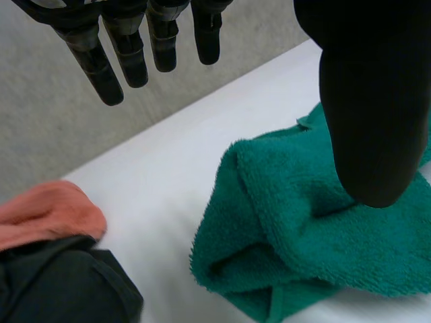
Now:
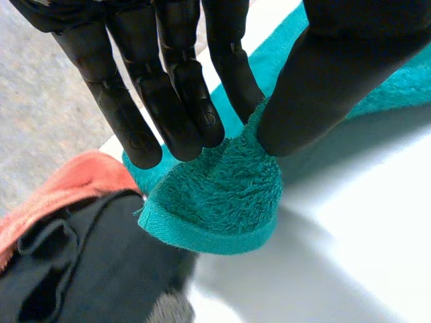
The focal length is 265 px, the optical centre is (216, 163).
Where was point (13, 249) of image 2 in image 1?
out of view
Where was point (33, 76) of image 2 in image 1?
[22, 88]
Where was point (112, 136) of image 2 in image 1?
[88, 161]
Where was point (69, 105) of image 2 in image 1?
[51, 123]
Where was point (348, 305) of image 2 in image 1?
out of view
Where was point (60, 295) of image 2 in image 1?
out of view
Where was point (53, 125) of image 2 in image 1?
[29, 138]
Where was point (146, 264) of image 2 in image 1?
out of view
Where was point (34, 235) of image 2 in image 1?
out of view
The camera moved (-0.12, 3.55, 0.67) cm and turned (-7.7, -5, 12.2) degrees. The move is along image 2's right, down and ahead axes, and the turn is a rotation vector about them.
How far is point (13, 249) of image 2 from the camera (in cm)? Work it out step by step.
Match in image 1: out of view, so can't triangulate
Estimated depth ≈ 21.5 cm
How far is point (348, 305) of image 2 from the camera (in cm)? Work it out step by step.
Match in image 1: out of view, so can't triangulate
Estimated depth ≈ 14.2 cm
